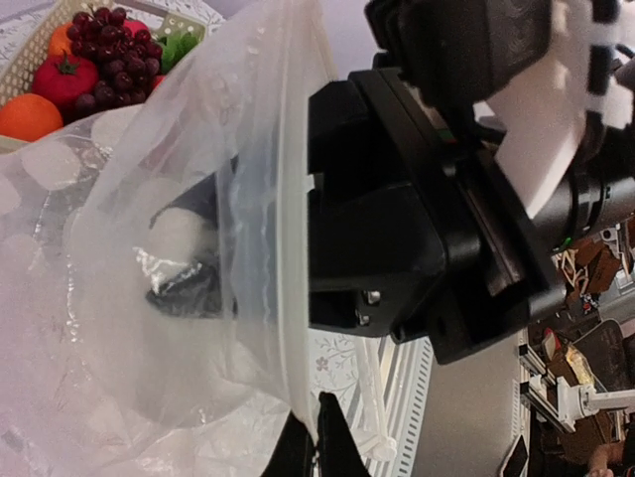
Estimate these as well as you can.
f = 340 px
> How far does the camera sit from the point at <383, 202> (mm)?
75 millimetres or so.
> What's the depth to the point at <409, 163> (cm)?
It's roughly 8.1 centimetres from the lens.
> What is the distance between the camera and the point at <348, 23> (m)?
0.590 metres, roughly.
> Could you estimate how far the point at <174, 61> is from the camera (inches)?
The depth is 15.0 inches.
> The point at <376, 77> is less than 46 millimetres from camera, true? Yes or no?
no
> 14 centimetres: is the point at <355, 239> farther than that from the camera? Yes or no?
no
